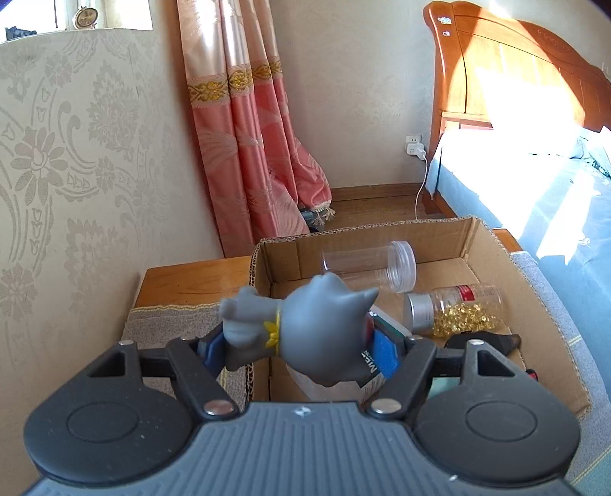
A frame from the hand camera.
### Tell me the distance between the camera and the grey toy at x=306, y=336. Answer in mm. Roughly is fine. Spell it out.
One hundred sixteen millimetres.

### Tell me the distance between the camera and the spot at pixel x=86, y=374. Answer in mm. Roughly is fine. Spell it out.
Sixty-two millimetres.

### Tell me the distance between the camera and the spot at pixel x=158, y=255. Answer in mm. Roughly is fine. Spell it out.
Four hundred forty millimetres.

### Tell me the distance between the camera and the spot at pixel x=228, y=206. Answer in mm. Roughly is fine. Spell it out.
Seven hundred sixty-eight millimetres.

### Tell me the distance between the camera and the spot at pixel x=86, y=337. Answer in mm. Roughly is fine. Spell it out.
Two hundred twenty-eight millimetres.

